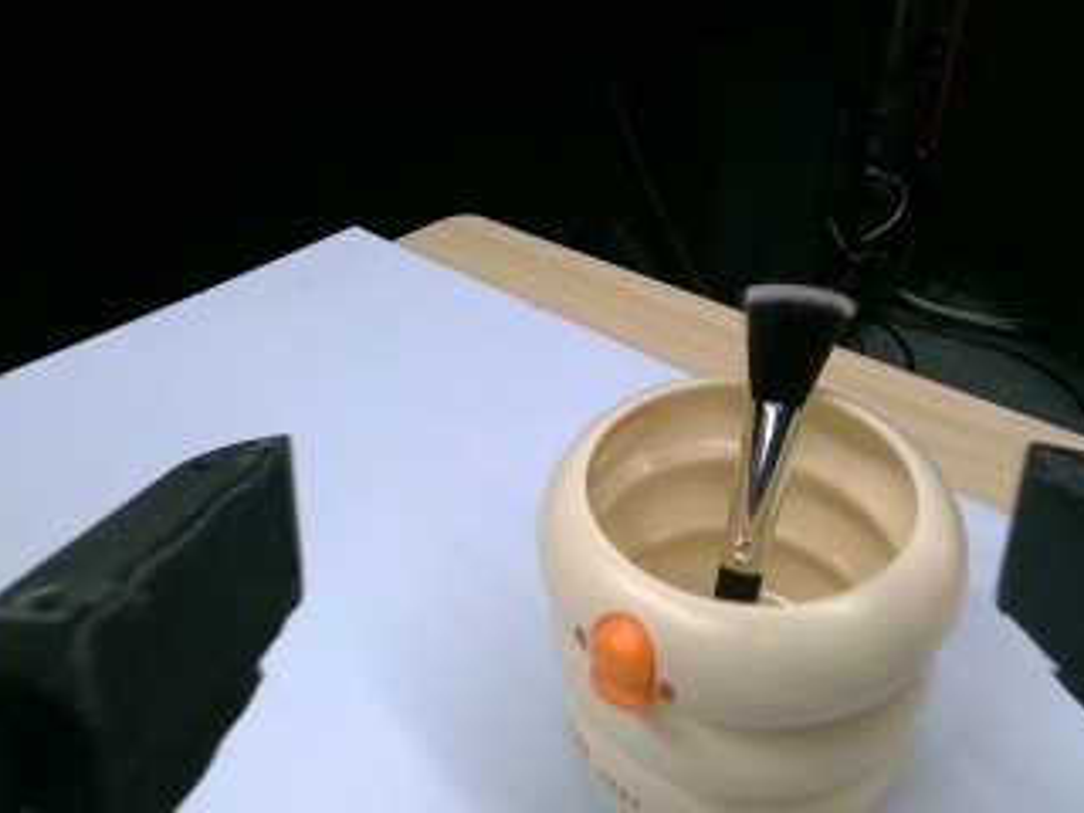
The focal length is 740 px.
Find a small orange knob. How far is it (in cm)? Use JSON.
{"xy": [621, 658], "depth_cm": 15.3}
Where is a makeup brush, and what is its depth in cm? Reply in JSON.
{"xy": [774, 435], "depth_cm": 19.4}
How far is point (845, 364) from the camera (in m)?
0.413
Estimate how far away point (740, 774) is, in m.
0.168
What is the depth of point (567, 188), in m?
1.345
